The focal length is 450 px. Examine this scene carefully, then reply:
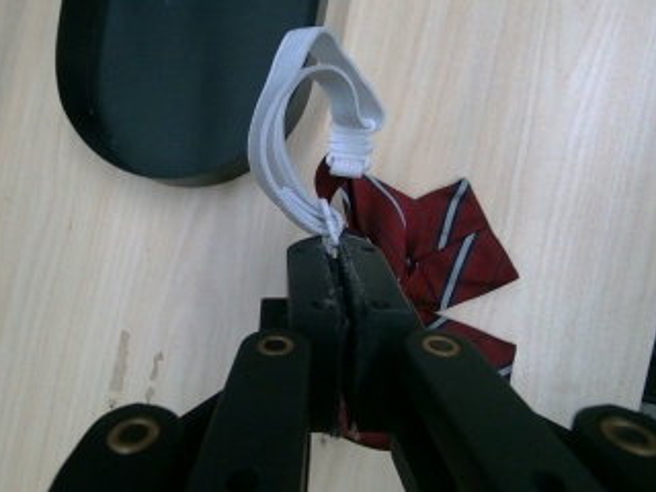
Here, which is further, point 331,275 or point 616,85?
point 616,85

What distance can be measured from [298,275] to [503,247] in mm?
186

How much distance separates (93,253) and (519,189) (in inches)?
10.18

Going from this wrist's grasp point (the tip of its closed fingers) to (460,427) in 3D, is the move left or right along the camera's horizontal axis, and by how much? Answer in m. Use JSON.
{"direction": "right", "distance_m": 0.016}

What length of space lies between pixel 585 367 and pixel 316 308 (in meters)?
0.22

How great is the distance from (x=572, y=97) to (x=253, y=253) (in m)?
0.20

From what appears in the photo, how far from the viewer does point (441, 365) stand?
0.07 meters

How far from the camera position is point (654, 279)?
0.790 feet

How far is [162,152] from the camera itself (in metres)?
0.27

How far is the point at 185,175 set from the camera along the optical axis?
24.0 cm

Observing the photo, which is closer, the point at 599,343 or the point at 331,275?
the point at 331,275

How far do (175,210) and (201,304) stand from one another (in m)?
0.06

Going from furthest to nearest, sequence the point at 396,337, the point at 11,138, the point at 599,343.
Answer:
1. the point at 11,138
2. the point at 599,343
3. the point at 396,337

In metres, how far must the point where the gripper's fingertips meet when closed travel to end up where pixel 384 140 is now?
0.16

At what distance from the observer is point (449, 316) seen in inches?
9.84

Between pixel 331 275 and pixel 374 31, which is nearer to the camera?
pixel 331 275

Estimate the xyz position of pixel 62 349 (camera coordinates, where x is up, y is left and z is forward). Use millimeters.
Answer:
(-68, 174, 276)

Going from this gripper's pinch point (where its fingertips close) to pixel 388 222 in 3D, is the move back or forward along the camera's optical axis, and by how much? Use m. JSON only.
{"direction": "forward", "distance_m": 0.128}

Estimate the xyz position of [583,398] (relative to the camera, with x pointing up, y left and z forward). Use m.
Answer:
(-0.080, -0.132, 0.242)

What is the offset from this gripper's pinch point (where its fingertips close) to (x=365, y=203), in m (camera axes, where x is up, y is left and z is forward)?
(0.030, -0.020, 0.131)

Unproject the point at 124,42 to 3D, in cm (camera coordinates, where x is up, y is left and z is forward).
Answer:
(13.1, 13.1, 27.4)

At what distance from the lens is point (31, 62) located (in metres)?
0.29

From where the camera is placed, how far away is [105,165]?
277mm

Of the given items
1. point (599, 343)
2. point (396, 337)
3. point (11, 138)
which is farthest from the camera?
point (11, 138)

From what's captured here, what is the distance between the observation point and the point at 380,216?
243 millimetres

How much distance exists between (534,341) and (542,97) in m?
0.13

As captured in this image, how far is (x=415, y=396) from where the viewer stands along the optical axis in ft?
0.23
